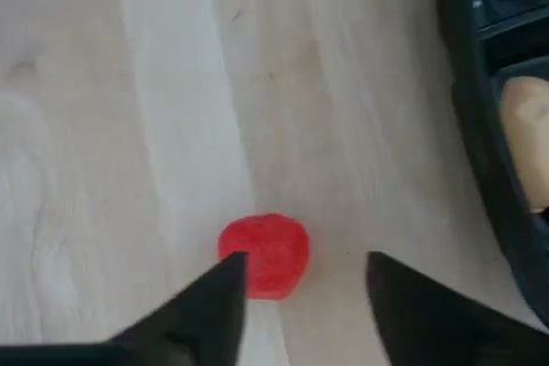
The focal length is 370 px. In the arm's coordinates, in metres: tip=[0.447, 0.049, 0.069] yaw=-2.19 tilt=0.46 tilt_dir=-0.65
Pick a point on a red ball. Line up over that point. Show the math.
Red ball: pixel (269, 236)
Where the gripper would land: (300, 264)
Gap right in the image ≈ -0.012 m
Gap up in the image ≈ 0.012 m
Image right, in the arm's axes = (cos(yaw), sin(yaw)) = (cos(-2.19), sin(-2.19)) = (-0.580, -0.814)
Image up, in the arm's axes = (-sin(yaw), cos(yaw)) = (0.814, -0.580)
Move = gap right · image right + gap up · image up = -0.012 · (-0.580, -0.814) + 0.012 · (0.814, -0.580) = (0.017, 0.003) m
Target = tip + move = (0.447, 0.049) + (0.017, 0.003) = (0.464, 0.052) m
Length of the move = √(0.017² + 0.003²) = 0.017 m
Lined up before the move (within 0.02 m)? 0.017 < 0.02, so yes
